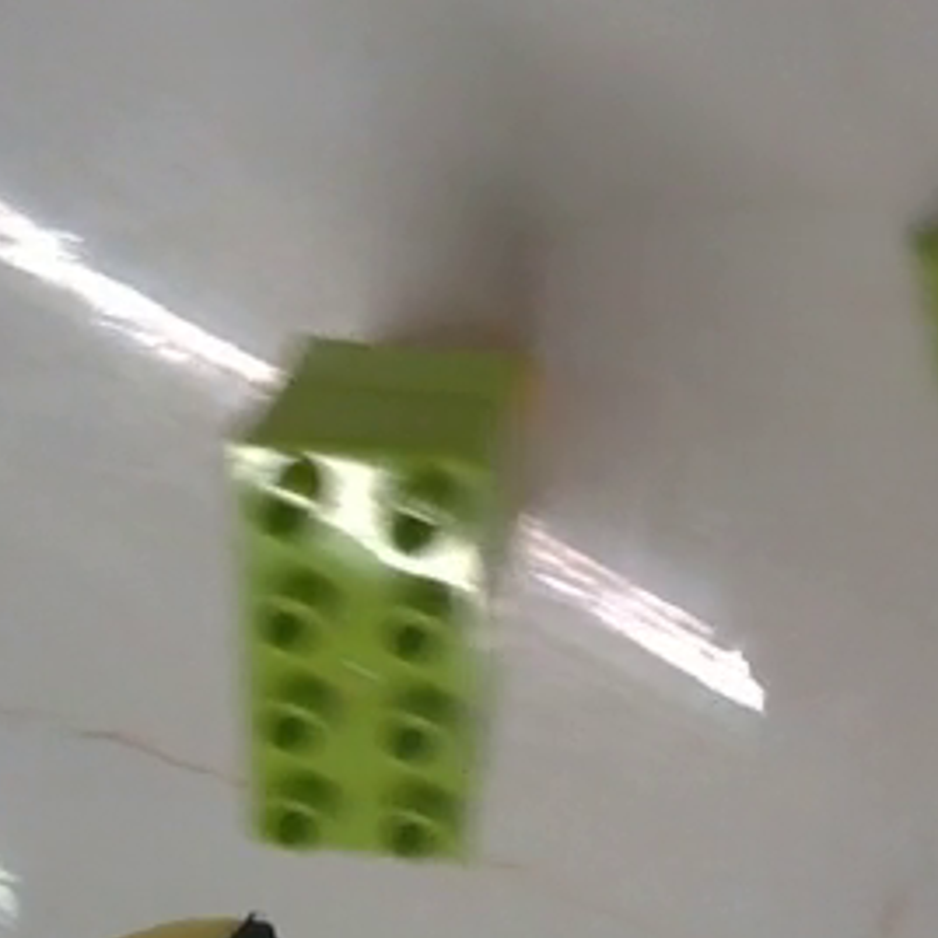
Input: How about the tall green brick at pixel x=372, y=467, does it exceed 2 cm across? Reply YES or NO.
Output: YES.
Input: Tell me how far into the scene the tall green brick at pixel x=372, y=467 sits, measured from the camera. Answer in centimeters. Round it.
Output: Approximately 17 cm.
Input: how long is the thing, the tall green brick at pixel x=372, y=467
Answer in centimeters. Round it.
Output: Approximately 7 cm.
